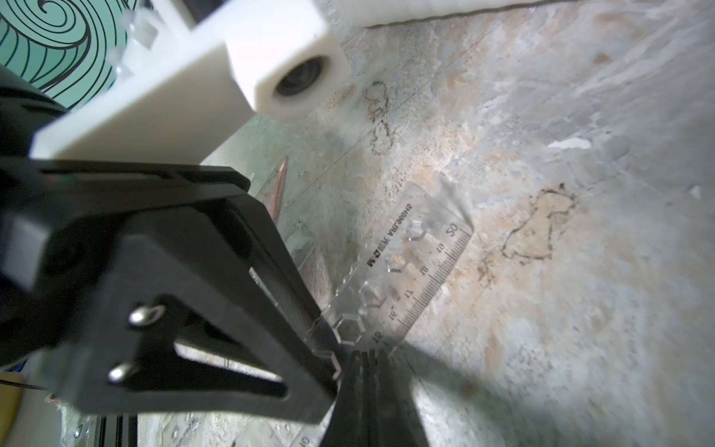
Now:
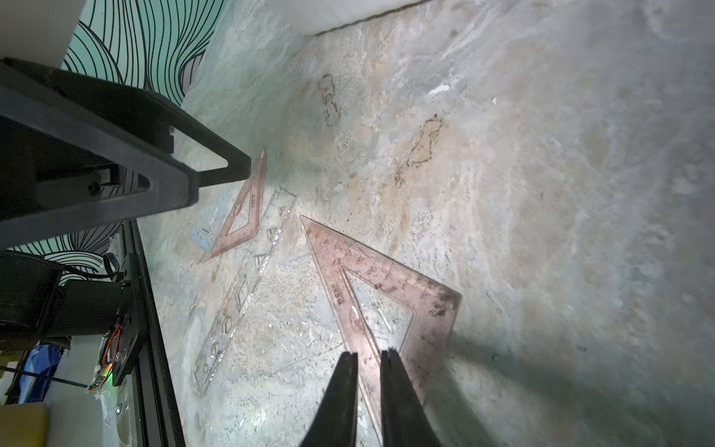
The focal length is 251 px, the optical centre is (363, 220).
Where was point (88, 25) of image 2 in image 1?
out of view
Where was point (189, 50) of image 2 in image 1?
hidden
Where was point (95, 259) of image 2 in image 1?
hidden
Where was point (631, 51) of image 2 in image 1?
out of view
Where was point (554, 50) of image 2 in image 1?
out of view
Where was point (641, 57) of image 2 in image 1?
out of view
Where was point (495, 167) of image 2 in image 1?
[698, 319]
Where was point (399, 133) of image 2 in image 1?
[491, 197]
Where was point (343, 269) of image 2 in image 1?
hidden
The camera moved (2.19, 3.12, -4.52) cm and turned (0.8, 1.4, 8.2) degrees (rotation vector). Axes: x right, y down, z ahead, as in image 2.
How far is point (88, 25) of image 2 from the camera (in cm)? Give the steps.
Match in image 1: out of view, so can't triangulate
Depth ~ 43.4 cm
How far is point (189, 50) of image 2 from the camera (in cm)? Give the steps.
Match in image 1: hidden, so can't triangulate
Depth ~ 53.4 cm
